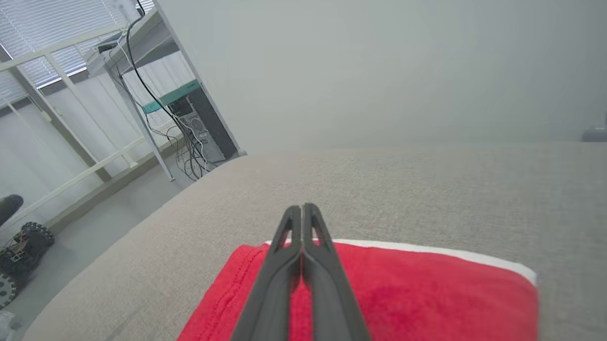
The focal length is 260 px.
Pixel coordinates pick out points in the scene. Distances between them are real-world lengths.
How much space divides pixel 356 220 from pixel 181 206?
0.380 metres

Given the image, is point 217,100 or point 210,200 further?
point 217,100

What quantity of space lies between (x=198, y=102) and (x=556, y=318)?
139.4 cm

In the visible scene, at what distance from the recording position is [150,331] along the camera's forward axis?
0.834 ft

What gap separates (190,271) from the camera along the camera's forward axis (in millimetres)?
317

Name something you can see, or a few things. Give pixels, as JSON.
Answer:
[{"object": "garment", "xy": [428, 296]}]

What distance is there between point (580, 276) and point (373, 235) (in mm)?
146

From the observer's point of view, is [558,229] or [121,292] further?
[121,292]

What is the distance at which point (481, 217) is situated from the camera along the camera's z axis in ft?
0.781

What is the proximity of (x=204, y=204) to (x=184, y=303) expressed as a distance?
230 millimetres

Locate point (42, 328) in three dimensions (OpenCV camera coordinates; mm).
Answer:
(-358, 218, 333)

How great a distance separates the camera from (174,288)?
0.982ft

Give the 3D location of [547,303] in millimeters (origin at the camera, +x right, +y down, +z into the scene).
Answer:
(150, 82, 158)

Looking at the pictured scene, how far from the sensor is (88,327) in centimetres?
29.7

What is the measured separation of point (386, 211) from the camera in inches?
11.37

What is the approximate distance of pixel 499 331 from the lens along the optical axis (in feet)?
0.481

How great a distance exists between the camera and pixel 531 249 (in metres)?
0.194

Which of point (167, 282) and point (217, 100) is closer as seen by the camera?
point (167, 282)
